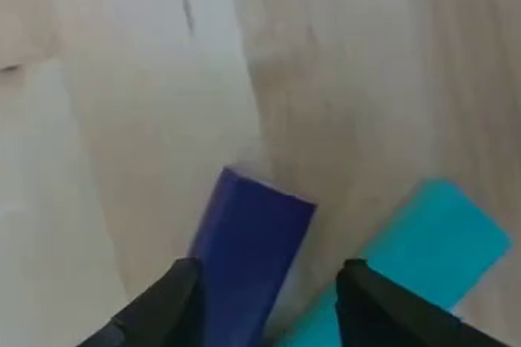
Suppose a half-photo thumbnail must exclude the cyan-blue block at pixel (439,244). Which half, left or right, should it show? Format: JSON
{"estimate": "left"}
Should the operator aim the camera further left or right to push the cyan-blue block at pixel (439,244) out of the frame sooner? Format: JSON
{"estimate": "left"}
